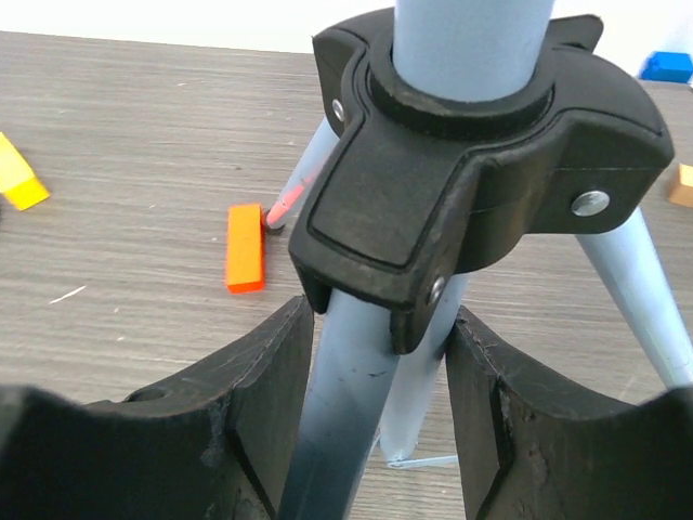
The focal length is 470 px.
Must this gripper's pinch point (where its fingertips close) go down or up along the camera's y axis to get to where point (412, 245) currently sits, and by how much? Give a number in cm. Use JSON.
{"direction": "up", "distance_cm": 2.0}

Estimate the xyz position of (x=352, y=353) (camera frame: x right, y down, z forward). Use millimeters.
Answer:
(1, 20, 101)

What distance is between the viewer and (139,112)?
0.487 meters

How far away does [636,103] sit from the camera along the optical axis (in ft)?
0.319

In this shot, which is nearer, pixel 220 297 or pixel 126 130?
pixel 220 297

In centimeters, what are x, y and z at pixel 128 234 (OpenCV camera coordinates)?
(-17.8, -2.1, 40.0)

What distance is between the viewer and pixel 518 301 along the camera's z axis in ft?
1.129

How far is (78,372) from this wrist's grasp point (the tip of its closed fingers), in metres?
0.273

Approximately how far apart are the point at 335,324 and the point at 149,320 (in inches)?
11.42

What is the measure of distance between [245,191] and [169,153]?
0.091m

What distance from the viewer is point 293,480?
0.368 feet

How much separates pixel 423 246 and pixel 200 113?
1.486ft

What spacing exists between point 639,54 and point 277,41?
1.346 ft

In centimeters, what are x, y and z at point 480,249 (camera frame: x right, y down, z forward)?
(3.1, -0.2, 10.5)

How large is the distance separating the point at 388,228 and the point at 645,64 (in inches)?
22.67

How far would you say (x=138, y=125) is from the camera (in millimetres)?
475

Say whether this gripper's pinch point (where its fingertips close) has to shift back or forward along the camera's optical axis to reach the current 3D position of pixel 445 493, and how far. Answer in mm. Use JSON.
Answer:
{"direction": "forward", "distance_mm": 126}

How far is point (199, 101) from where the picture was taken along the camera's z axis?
492 mm

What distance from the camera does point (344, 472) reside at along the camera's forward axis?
11.1 centimetres

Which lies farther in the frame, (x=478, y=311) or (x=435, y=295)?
(x=478, y=311)

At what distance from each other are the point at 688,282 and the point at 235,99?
1.474ft

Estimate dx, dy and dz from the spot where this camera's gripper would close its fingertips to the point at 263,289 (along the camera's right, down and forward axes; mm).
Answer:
(-72, 5, 214)

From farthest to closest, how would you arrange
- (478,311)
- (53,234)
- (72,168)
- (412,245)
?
(72,168) → (53,234) → (478,311) → (412,245)

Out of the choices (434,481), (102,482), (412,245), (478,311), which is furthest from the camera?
(478,311)

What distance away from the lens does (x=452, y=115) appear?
3.40 inches

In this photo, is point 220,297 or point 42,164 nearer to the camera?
point 220,297

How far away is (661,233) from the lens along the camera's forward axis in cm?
37.2
